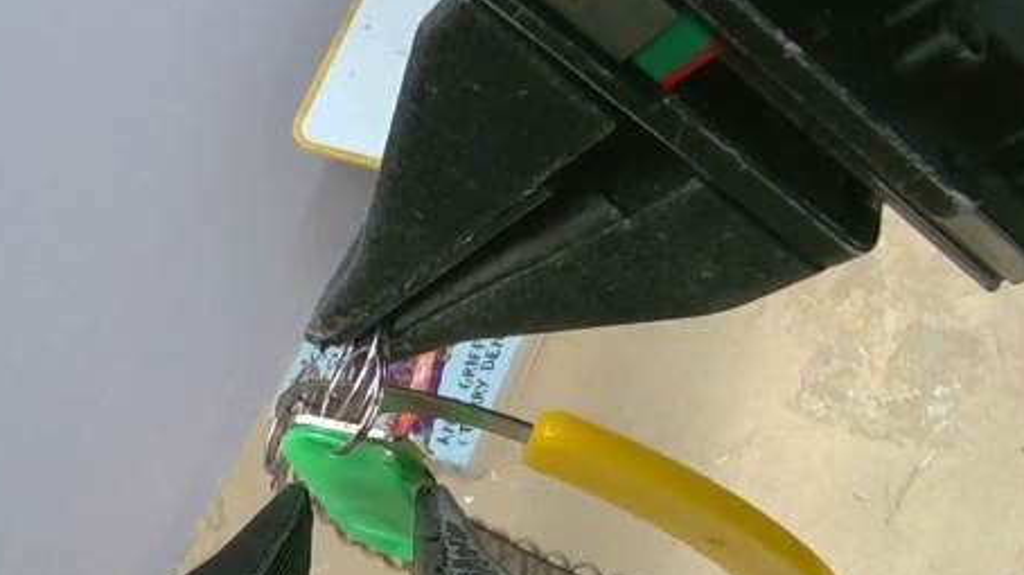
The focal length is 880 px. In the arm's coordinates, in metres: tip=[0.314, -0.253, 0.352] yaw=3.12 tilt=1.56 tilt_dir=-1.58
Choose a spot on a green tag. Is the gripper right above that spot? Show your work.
Green tag: at (364, 488)
Going straight down, the gripper lands at: (380, 520)
Gap right in the image ≈ -0.001 m
Gap up in the image ≈ 0.005 m
Image right, in the arm's axes = (cos(yaw), sin(yaw)) = (cos(3.12), sin(3.12)) = (-1.000, 0.022)
Image up, in the arm's axes = (-sin(yaw), cos(yaw)) = (-0.022, -1.000)
Move = gap right × image right + gap up × image up = -0.001 × (-1.000, 0.022) + 0.005 × (-0.022, -1.000) = (0.001, -0.005) m
Target = tip + move = (0.314, -0.253) + (0.001, -0.005) = (0.315, -0.258) m
Length of the move = √(0.001² + (-0.005)²) = 0.005 m
Lined up (within 0.02 m)? 0.005 < 0.02, so yes
